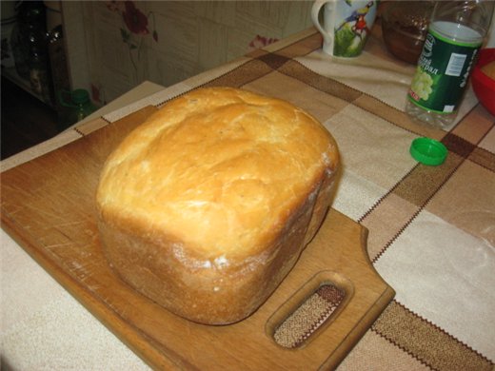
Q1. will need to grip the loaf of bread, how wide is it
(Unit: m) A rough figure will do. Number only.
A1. 0.15

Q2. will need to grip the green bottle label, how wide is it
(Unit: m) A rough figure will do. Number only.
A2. 0.05

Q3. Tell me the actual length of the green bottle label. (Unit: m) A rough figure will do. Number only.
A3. 0.09

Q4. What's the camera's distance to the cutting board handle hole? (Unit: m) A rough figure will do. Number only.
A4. 0.52

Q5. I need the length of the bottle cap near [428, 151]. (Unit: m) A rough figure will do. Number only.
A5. 0.04

